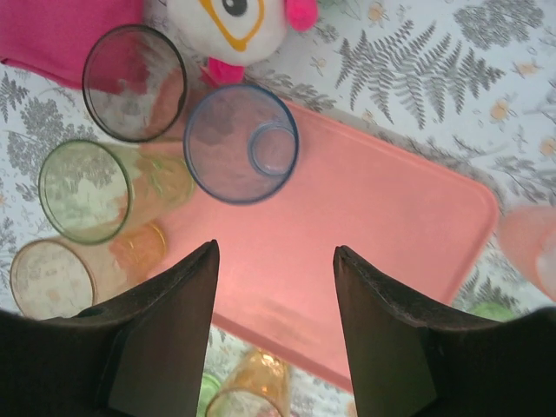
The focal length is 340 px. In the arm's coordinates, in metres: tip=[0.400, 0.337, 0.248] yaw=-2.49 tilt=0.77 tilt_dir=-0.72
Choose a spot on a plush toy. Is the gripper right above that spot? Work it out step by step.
Plush toy: pixel (238, 32)
Where the gripper would land: (318, 201)
Error right in the image ≈ -0.067 m
Error up in the image ≈ 0.154 m
Image right, in the arm's axes = (cos(yaw), sin(yaw)) = (cos(-2.49), sin(-2.49)) = (-0.795, -0.606)
Image up, in the arm's axes = (-sin(yaw), cos(yaw)) = (0.606, -0.795)
Move = error right × image right + error up × image up = -0.067 × (-0.795, -0.606) + 0.154 × (0.606, -0.795) = (0.147, -0.082) m
New position = tip + move = (0.400, 0.337) + (0.147, -0.082) = (0.547, 0.255) m
Distance to move = √(0.147² + (-0.082)²) = 0.168 m
Lined up (within 0.02 m)? 0.168 ≥ 0.02, so no
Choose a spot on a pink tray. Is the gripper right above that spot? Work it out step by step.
Pink tray: pixel (420, 221)
Where the gripper would land: (318, 201)
Error right in the image ≈ 0.106 m
Error up in the image ≈ -0.018 m
Image right, in the arm's axes = (cos(yaw), sin(yaw)) = (cos(-2.49), sin(-2.49)) = (-0.795, -0.606)
Image up, in the arm's axes = (-sin(yaw), cos(yaw)) = (0.606, -0.795)
Move = error right × image right + error up × image up = 0.106 × (-0.795, -0.606) + (-0.018) × (0.606, -0.795) = (-0.095, -0.050) m
New position = tip + move = (0.400, 0.337) + (-0.095, -0.050) = (0.305, 0.287) m
Distance to move = √((-0.095)² + (-0.050)²) = 0.107 m
Lined up (within 0.02 m)? 0.107 ≥ 0.02, so no
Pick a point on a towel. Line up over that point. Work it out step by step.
Towel: pixel (49, 36)
Where the gripper would land: (318, 201)
Error right in the image ≈ -0.254 m
Error up in the image ≈ 0.161 m
Image right, in the arm's axes = (cos(yaw), sin(yaw)) = (cos(-2.49), sin(-2.49)) = (-0.795, -0.606)
Image up, in the arm's axes = (-sin(yaw), cos(yaw)) = (0.606, -0.795)
Move = error right × image right + error up × image up = -0.254 × (-0.795, -0.606) + 0.161 × (0.606, -0.795) = (0.299, 0.026) m
New position = tip + move = (0.400, 0.337) + (0.299, 0.026) = (0.699, 0.363) m
Distance to move = √(0.299² + 0.026²) = 0.300 m
Lined up already (within 0.02 m)? 0.300 ≥ 0.02, so no
